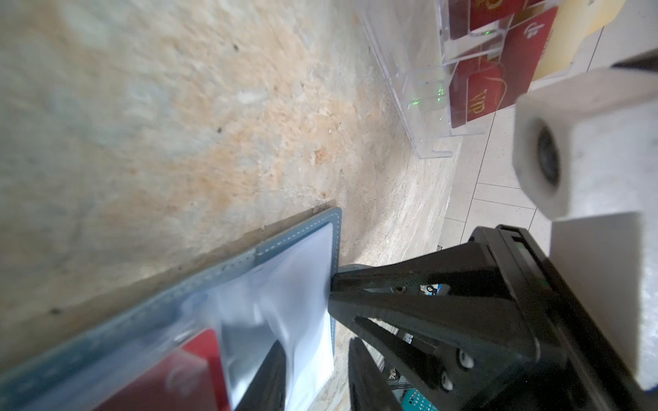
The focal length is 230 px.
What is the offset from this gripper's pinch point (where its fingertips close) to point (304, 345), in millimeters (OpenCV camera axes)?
(-6, 11, 27)

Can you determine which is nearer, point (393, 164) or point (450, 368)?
point (450, 368)

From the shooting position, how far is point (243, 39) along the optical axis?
6.4 cm

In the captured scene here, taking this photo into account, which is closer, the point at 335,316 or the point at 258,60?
the point at 258,60

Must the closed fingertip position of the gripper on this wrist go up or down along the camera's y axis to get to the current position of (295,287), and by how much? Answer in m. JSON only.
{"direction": "up", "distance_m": 0.021}

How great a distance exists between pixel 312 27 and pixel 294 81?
0.020 metres

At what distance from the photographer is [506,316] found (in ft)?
0.284

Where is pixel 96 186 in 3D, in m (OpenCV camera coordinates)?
(-0.045, -0.006, 0.047)

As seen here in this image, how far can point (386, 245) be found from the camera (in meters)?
0.223

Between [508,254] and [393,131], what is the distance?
4.04 inches

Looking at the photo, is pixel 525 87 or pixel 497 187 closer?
pixel 525 87

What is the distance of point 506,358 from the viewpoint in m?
0.081

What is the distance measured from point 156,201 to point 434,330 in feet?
0.347

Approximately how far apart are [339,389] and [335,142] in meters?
0.204

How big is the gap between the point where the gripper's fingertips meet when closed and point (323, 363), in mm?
63

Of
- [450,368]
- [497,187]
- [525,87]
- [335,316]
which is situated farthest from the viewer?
[497,187]

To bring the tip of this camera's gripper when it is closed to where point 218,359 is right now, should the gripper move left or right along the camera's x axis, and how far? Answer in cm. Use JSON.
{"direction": "left", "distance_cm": 3.2}

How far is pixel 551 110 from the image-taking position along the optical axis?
5.9cm

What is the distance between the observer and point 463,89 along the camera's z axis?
0.171 metres

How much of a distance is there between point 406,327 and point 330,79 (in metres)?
0.106

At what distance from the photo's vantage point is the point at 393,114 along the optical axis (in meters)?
0.162

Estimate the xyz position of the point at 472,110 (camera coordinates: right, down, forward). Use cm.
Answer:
(13.2, -8.6, 19.4)

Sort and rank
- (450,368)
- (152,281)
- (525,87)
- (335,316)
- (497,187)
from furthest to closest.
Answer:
(497,187) > (525,87) > (335,316) > (450,368) > (152,281)

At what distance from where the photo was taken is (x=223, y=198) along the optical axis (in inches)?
2.78

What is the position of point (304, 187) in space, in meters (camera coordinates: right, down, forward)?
(-0.006, -0.013, 0.100)

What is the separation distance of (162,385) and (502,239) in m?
0.154

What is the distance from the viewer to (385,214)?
0.197 m
